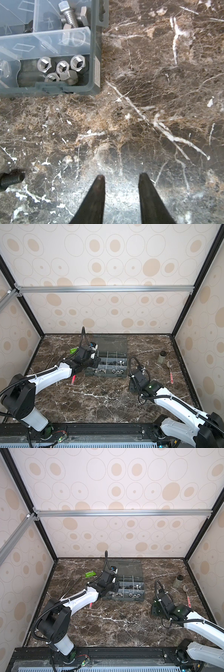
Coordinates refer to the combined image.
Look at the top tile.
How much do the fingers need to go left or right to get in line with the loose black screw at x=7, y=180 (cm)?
16.6 centimetres to the left.

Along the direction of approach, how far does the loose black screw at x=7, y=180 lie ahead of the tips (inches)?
Something like 2.5 inches.

